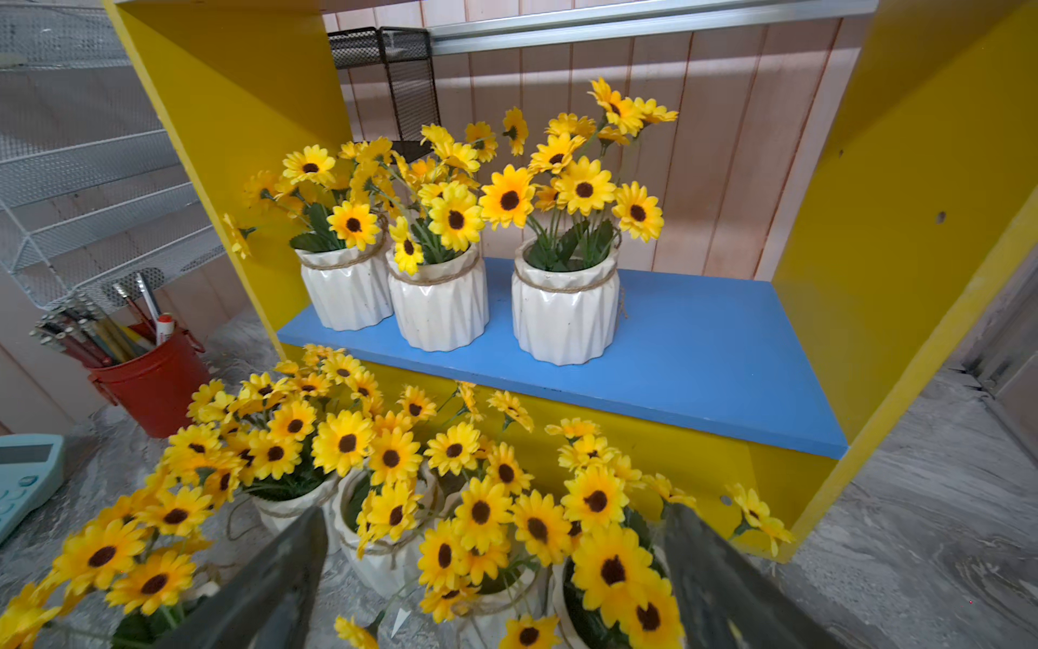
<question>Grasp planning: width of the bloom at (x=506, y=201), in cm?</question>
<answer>3.4 cm</answer>
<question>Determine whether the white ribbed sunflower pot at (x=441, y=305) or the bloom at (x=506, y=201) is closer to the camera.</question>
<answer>the bloom</answer>
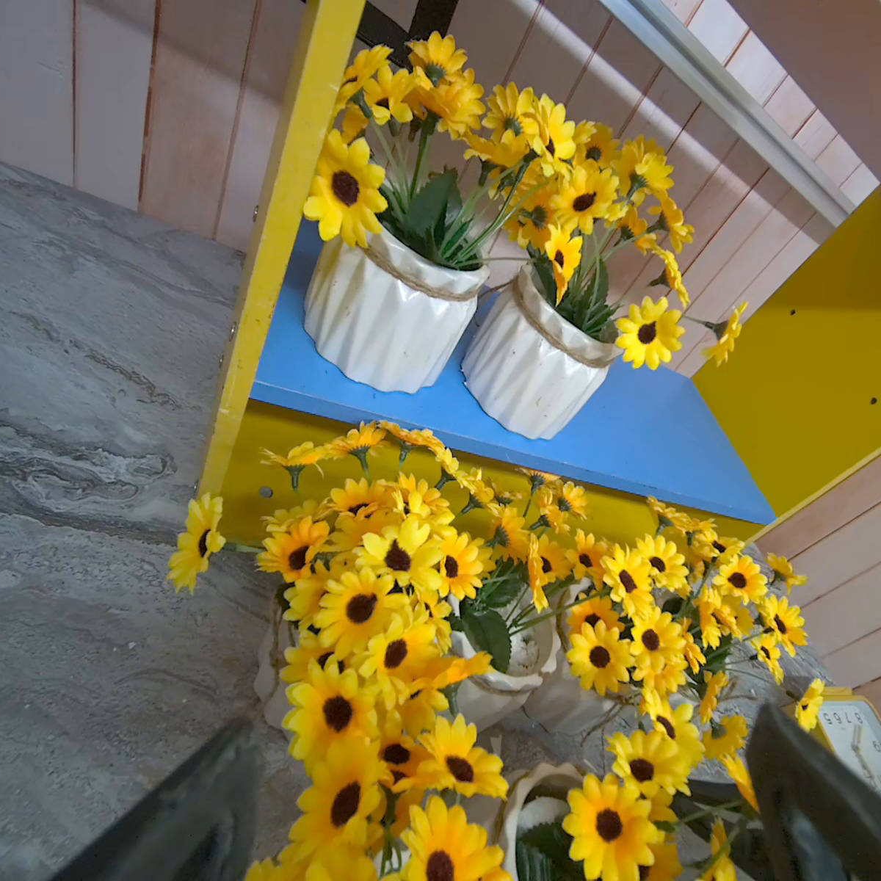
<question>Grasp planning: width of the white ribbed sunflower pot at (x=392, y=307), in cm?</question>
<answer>8.6 cm</answer>
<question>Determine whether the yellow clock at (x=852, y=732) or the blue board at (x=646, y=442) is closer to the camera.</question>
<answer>the blue board</answer>
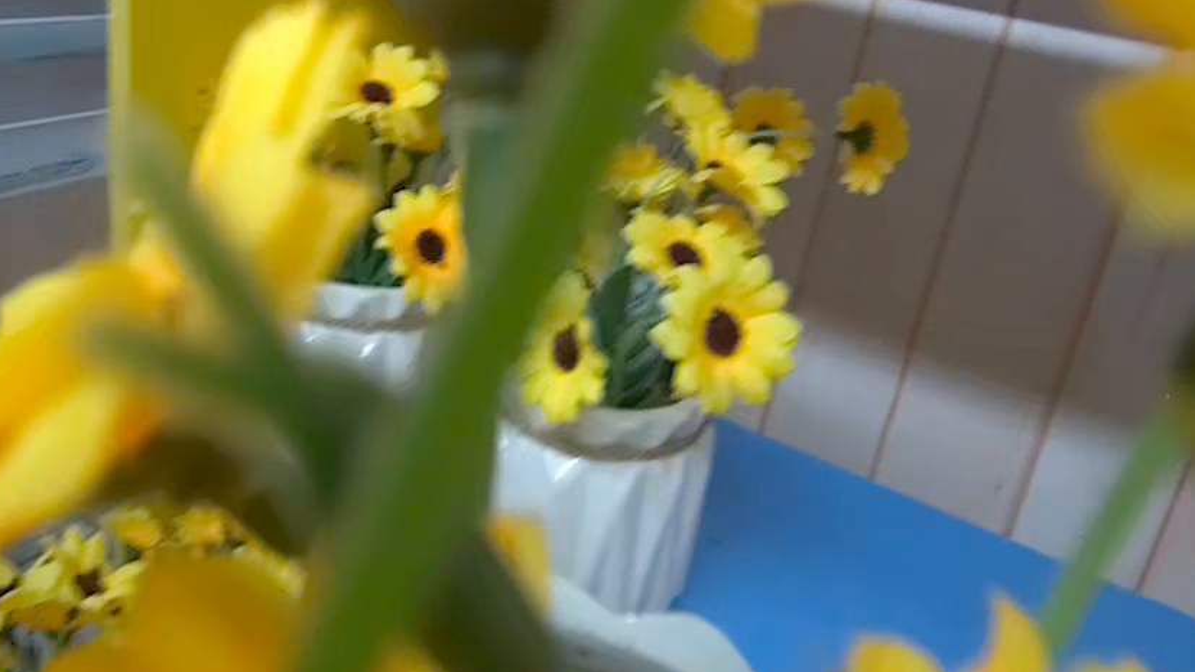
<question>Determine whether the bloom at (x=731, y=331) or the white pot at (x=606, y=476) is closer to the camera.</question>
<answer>the bloom</answer>
